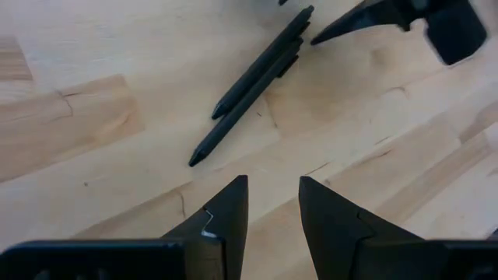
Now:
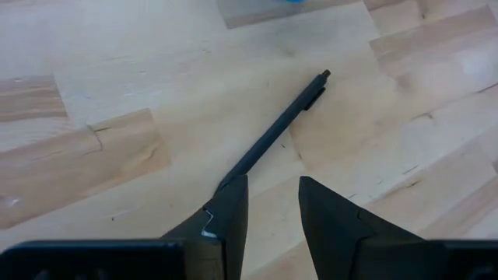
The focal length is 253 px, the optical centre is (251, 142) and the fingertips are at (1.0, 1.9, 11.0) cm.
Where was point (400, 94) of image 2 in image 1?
[373, 68]
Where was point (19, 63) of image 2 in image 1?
out of view
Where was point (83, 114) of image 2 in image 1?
[50, 78]
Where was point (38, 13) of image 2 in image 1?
out of view
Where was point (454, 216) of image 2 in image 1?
[421, 184]
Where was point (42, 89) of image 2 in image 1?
[5, 51]
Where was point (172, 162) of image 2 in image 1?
[146, 129]
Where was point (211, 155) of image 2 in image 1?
[185, 122]
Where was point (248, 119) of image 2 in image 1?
[221, 87]
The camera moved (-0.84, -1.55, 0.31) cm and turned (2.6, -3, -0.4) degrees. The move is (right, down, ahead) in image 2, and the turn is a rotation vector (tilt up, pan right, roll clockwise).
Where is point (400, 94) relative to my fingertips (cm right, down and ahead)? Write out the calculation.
In image 1: (373, 68)
Lens distortion: small
Corrected for the turn = (373, 68) rotated by (-2.6, 3, 0.4) degrees = (389, 79)
Disparity in y = 79 - 94 = -15 px
Pixels from centre = 79 - 142 = -63 px
Depth = (focal length * move down - pixels from centre * move ahead) / disparity = (253 * (-1.55) - (-63) * 0.31) / (-15) = (-392.15 - (-19.53)) / (-15) = -372.62 / (-15) = 24.8 cm
Right of the camera ~ 14.8 cm
Down from the camera ~ -4.8 cm
From the fingertips = (right, down, depth) - fingertips = (14.8, -4.8, 24.8) - (1.0, 1.9, 11.0) = (13.8, -6.7, 13.8) cm
Between the fingers? no
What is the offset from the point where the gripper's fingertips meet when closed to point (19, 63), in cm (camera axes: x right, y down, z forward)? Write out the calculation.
In image 1: out of view, so can't triangulate
Depth by eye ~ 16.0 cm
Right of the camera ~ -14.9 cm
Down from the camera ~ -5.1 cm
From the fingertips = (right, down, depth) - fingertips = (-14.9, -5.1, 16.0) - (1.0, 1.9, 11.0) = (-15.9, -7.0, 5.0) cm
Between the fingers? no
